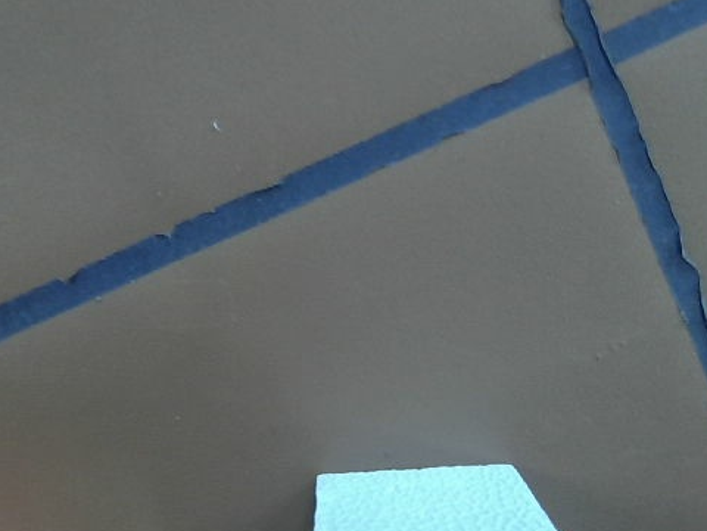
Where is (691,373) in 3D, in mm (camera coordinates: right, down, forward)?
(102, 33, 208)

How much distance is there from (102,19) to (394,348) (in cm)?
12.6

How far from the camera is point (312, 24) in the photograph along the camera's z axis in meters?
0.197

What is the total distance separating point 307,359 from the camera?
0.203 meters

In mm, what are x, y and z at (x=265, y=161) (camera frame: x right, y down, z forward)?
(-25, -30, 199)

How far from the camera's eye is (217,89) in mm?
197

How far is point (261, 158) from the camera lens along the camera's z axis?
19.9 centimetres

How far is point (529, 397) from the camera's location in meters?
0.206

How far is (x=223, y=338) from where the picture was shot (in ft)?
0.662

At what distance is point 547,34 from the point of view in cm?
19.9

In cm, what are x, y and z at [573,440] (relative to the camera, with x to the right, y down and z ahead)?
(6.7, 5.3, 20.8)

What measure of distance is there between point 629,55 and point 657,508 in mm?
137

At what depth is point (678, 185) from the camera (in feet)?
0.667

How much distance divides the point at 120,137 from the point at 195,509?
0.112m

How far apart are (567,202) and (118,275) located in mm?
133

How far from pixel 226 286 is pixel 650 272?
126 millimetres

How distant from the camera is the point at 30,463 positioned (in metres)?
0.202
